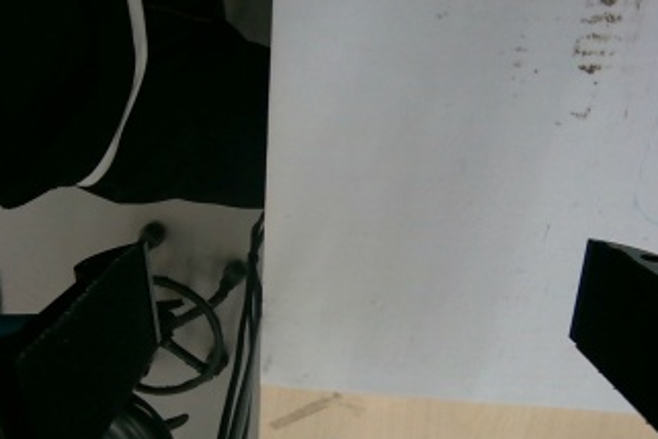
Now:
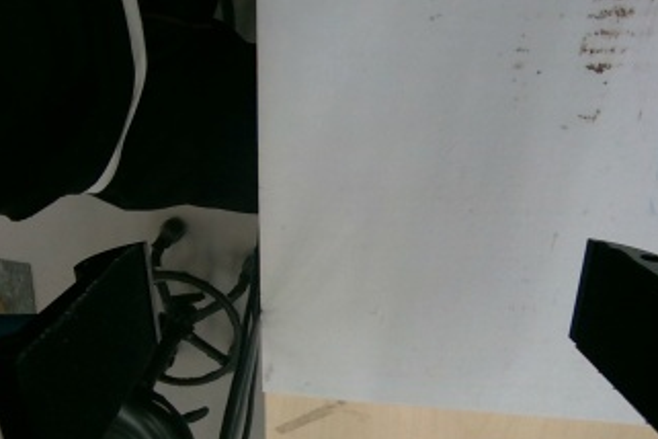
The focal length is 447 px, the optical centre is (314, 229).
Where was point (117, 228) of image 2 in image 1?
[97, 231]
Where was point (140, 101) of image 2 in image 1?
[139, 91]
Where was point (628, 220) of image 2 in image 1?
[614, 213]
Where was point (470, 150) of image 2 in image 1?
[471, 143]
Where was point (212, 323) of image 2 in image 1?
[190, 329]
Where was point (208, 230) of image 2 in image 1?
[188, 235]
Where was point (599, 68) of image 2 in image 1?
[590, 69]
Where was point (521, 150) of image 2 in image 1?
[518, 144]
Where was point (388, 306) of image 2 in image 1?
[388, 296]
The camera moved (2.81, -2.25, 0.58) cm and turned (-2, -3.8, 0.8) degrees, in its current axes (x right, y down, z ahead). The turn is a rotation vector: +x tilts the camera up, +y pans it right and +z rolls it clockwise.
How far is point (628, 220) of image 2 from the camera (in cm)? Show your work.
Match in image 1: (614, 213)
Lens distortion: small
Without the rotation = (614, 213) rotated by (2, 3.8, -0.8) degrees = (659, 192)
Parallax in x = 659 − 628 = 31 px
Pixels from centre = 659 − 314 = 345 px
Depth = (focal length × move right − pixels from centre × move ahead) / parallax = (447 × 2.81 − 345 × 0.58) / 31 = (1256.07 − 200.1) / 31 = 1055.97 / 31 = 34.1 cm
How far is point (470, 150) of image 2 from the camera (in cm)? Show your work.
Match in image 1: (471, 143)
Lens distortion: small
Without the rotation = (471, 143) rotated by (2, 3.8, -0.8) degrees = (505, 122)
Parallax in x = 505 − 470 = 35 px
Pixels from centre = 505 − 314 = 191 px
Depth = (focal length × move right − pixels from centre × move ahead) / parallax = (447 × 2.81 − 191 × 0.58) / 35 = (1256.07 − 110.78) / 35 = 1145.29 / 35 = 32.7 cm
